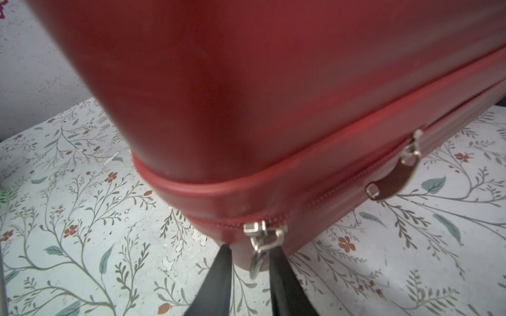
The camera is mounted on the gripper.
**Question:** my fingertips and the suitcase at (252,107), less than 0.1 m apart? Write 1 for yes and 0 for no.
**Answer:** 1

